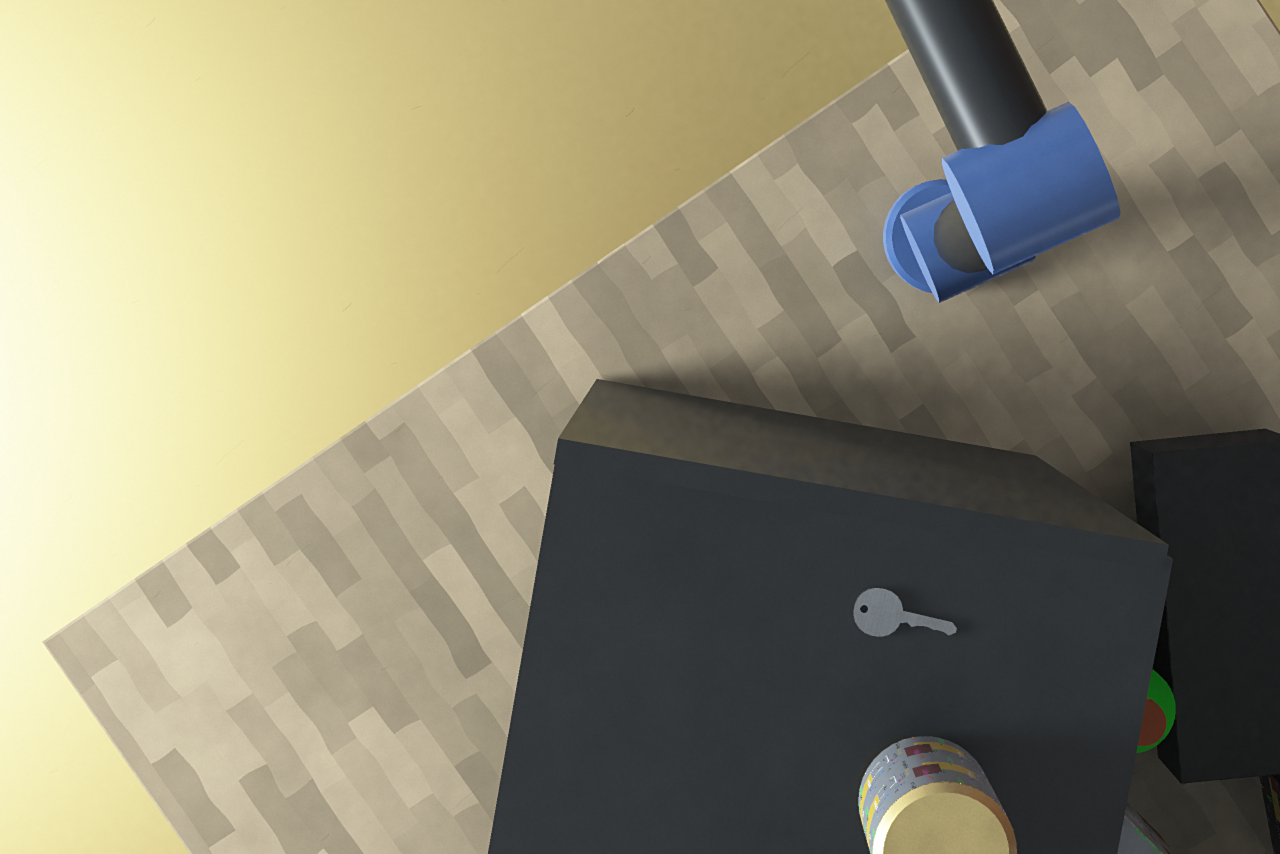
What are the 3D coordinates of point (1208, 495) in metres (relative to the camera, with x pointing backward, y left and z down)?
(-1.806, -0.374, 0.045)

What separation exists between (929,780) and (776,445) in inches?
13.73

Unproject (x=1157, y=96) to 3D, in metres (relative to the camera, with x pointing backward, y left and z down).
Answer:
(-1.880, -0.355, -0.227)

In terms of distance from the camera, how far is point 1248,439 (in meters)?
1.829

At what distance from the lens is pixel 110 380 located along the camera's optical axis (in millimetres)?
2743

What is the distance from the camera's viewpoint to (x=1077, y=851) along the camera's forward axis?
1378mm

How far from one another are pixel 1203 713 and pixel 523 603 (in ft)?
1.541

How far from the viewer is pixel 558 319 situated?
6.232ft

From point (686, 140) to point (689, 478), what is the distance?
1.382 m

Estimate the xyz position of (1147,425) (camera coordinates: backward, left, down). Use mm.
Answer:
(-1896, -351, -1)

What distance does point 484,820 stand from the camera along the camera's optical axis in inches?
75.83

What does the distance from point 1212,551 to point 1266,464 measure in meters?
0.067

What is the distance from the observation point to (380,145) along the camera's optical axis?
2.721m

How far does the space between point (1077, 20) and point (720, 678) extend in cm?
69.5

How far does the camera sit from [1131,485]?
6.233 ft

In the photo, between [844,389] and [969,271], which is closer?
[969,271]

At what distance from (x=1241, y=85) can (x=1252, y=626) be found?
0.372 metres

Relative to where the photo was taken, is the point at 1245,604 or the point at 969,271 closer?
the point at 969,271

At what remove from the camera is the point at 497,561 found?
1913mm

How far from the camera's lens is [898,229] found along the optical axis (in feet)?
6.087
